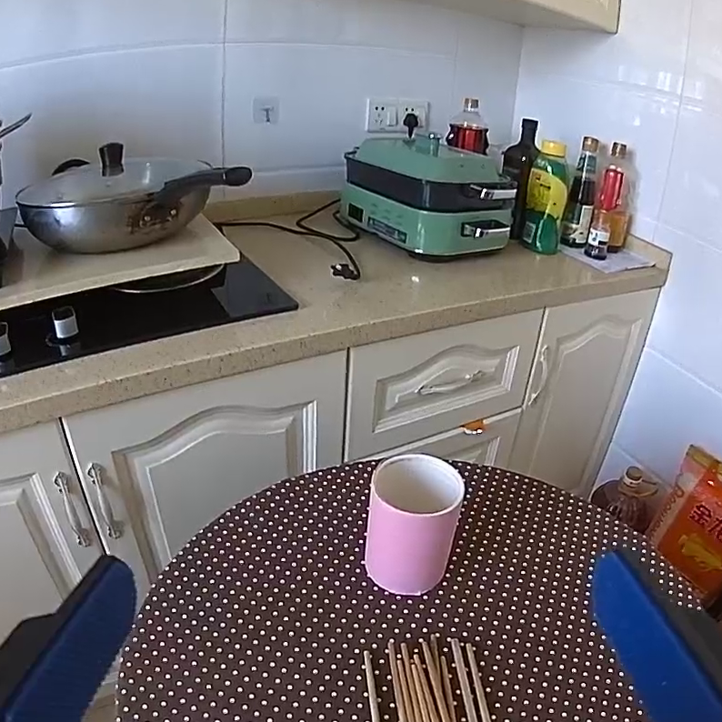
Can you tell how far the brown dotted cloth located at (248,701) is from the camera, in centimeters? 39.5
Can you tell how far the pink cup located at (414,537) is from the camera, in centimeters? 45.6
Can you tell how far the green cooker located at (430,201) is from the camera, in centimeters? 91.7
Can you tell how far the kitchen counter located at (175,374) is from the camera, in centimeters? 65.6
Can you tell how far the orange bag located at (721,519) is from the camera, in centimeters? 104.8
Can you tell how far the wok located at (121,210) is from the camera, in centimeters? 66.4
